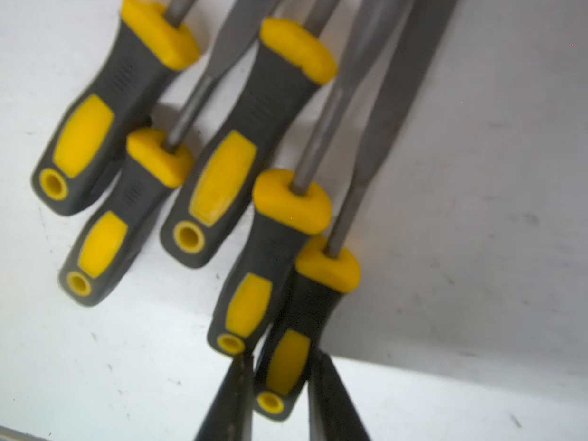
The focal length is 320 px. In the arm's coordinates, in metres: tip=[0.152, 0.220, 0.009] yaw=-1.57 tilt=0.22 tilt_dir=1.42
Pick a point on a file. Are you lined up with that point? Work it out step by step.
File: pixel (309, 306)
Where the gripper would land: (275, 371)
Error right in the picture ~ 0.009 m
Error up in the picture ~ 0.028 m
Picture right, in the arm's axes = (cos(yaw), sin(yaw)) = (cos(-1.57), sin(-1.57)) = (0.001, -1.000)
Picture up, in the arm's axes = (-sin(yaw), cos(yaw)) = (1.000, 0.001)
Move = error right * picture right + error up * picture up = 0.009 * (0.001, -1.000) + 0.028 * (1.000, 0.001) = (0.028, -0.009) m
New position = tip + move = (0.152, 0.220) + (0.028, -0.009) = (0.180, 0.211) m
Distance to move = sqrt(0.028**2 + (-0.009)**2) = 0.029 m
Lined up (within 0.02 m)? 0.029 >= 0.02, so no
